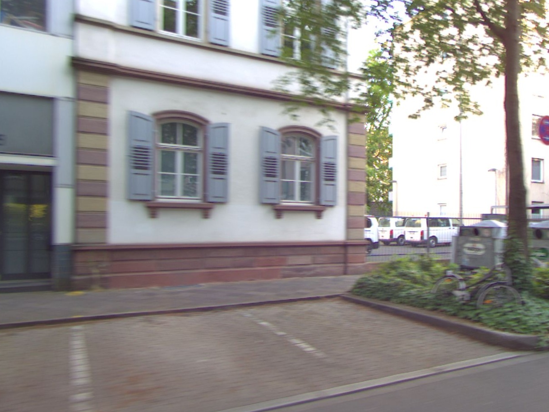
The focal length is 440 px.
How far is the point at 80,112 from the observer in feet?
30.8

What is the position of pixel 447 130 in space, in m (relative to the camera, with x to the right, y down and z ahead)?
(12.51, -5.25, 31.33)

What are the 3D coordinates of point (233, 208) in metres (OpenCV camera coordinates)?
(-0.96, 0.07, 10.78)

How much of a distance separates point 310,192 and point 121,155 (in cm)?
472

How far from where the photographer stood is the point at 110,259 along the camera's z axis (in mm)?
9574

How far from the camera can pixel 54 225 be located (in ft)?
30.3

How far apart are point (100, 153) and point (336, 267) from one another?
631cm

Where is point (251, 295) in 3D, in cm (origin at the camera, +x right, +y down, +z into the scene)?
(-44, 168, 869)

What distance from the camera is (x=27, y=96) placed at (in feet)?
30.1

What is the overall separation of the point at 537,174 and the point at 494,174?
3896 mm

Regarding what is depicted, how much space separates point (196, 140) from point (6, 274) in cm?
479

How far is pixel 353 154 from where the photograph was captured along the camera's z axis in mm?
12108

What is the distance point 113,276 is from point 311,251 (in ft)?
15.6

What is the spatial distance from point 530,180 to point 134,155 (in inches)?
1071

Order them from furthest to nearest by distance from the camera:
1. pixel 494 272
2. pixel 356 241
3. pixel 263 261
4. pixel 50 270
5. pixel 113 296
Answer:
pixel 356 241 > pixel 263 261 > pixel 50 270 > pixel 113 296 > pixel 494 272

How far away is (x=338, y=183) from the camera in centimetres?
1198

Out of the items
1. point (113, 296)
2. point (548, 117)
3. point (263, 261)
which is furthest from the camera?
point (263, 261)

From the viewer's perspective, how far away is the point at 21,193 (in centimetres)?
1000

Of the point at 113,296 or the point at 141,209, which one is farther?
the point at 141,209

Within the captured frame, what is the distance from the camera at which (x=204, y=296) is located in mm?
8584

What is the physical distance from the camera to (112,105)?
969 centimetres

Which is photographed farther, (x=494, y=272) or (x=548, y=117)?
(x=494, y=272)

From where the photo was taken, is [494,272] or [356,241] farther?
[356,241]
